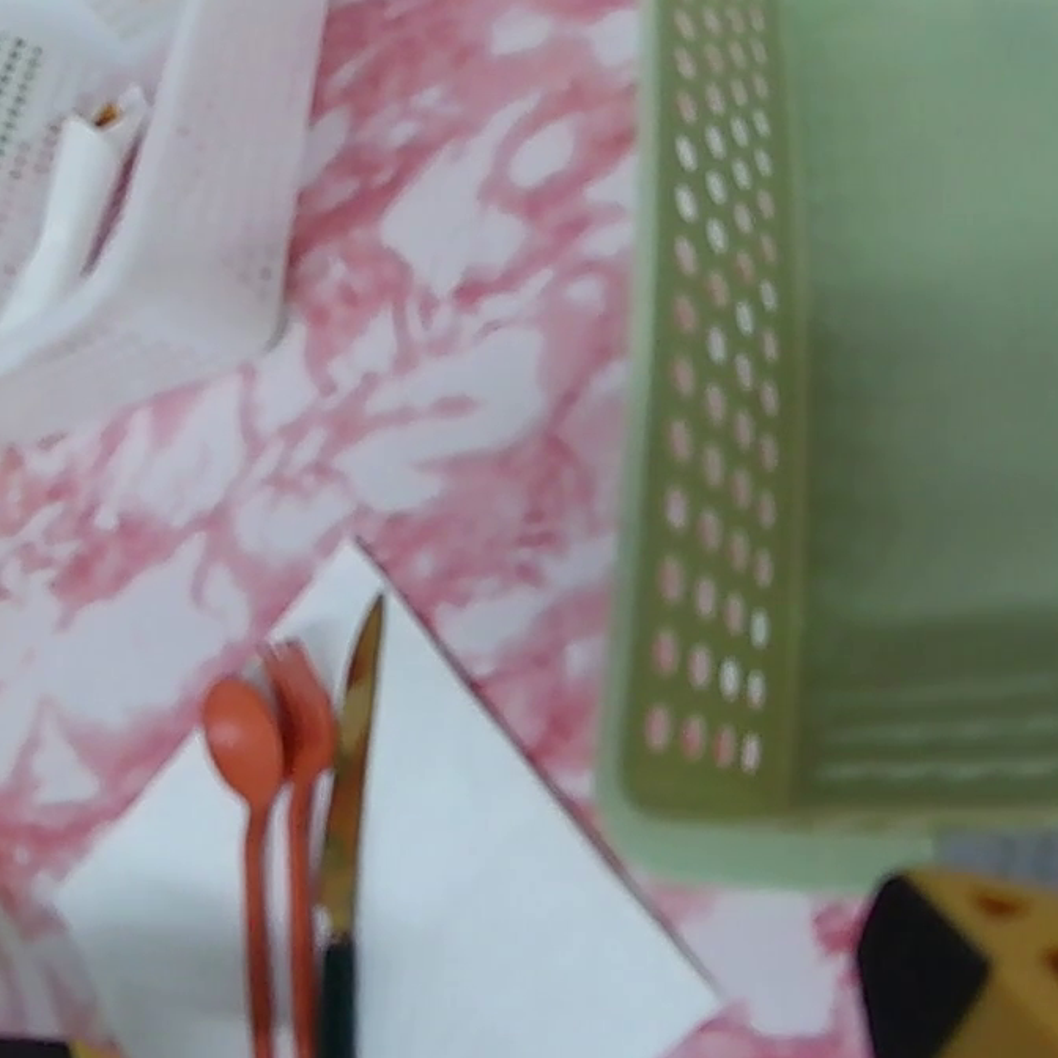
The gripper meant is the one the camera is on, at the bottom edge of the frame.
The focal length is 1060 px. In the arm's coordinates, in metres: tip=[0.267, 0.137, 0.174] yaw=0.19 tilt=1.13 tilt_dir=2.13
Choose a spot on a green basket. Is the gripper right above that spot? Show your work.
Green basket: at (712, 317)
Spot straight below the gripper: (867, 943)
Offset right in the image ≈ 0.002 m
Offset up in the image ≈ 0.140 m
Image right, in the arm's axes = (cos(yaw), sin(yaw)) = (cos(0.19), sin(0.19)) = (0.982, 0.189)
Image up, in the arm's axes = (-sin(yaw), cos(yaw)) = (-0.189, 0.982)
Move = offset right × image right + offset up × image up = 0.002 × (0.982, 0.189) + 0.140 × (-0.189, 0.982) = (-0.024, 0.138) m
Goal = tip + move = (0.267, 0.137) + (-0.024, 0.138) = (0.243, 0.275) m
Length of the move = √((-0.024)² + 0.138²) = 0.140 m
Lined up (within 0.02 m)? 0.140 ≥ 0.02, so no
